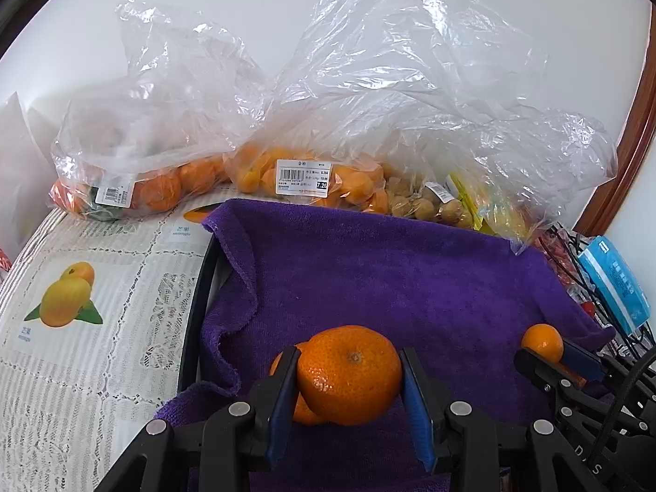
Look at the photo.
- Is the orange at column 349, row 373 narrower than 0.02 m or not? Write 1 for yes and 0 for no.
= 0
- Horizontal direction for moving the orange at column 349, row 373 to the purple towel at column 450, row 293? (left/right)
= right
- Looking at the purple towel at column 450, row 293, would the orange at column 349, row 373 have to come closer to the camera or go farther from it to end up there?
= farther
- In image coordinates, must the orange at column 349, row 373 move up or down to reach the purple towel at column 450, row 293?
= up
